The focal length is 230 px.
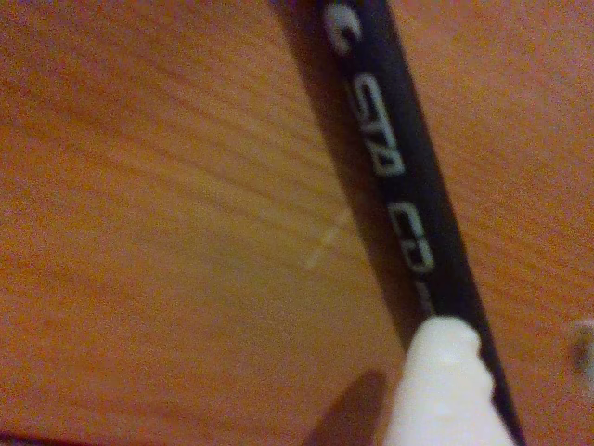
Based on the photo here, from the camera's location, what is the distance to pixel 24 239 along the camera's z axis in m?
0.073

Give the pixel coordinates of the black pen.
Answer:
(399,186)

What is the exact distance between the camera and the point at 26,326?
76 millimetres
